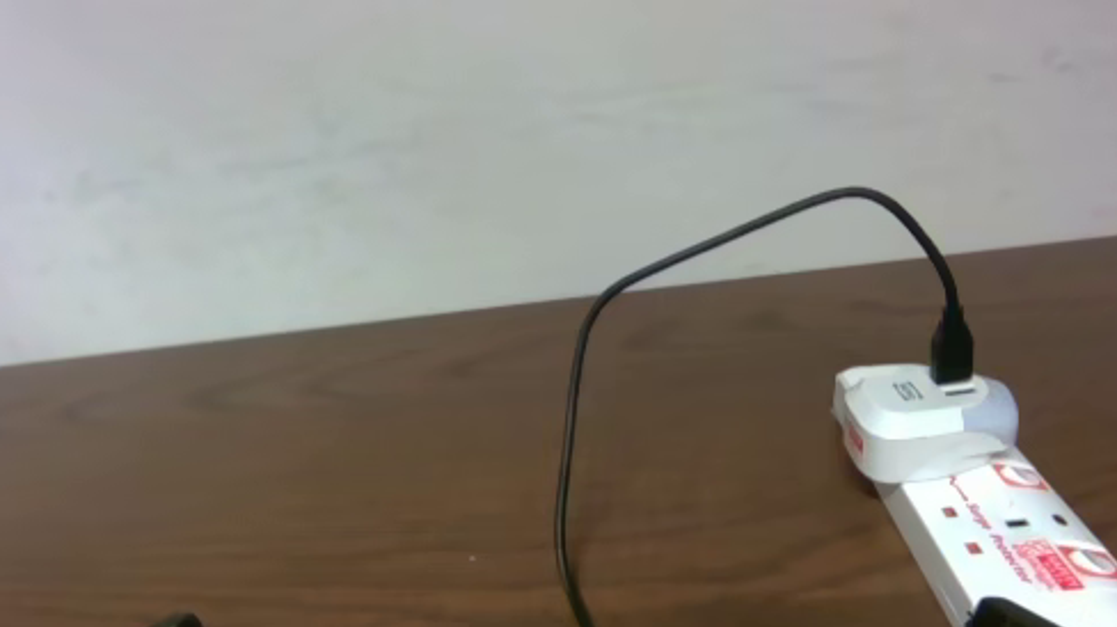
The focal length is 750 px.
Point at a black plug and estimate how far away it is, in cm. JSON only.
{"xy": [953, 346], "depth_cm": 33.2}
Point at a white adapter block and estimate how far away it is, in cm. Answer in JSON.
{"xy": [999, 538], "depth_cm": 29.6}
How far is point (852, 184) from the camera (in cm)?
55.6
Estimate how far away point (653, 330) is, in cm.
54.4
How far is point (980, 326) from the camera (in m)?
0.476
